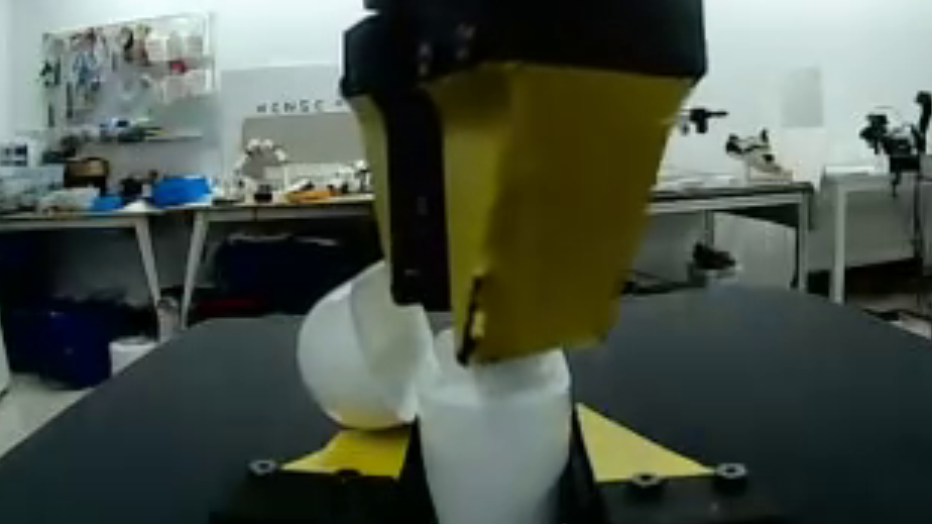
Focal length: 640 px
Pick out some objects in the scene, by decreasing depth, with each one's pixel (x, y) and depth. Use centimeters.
tool pegboard: [149, 77], 295.5 cm
blue box: [167, 192], 258.8 cm

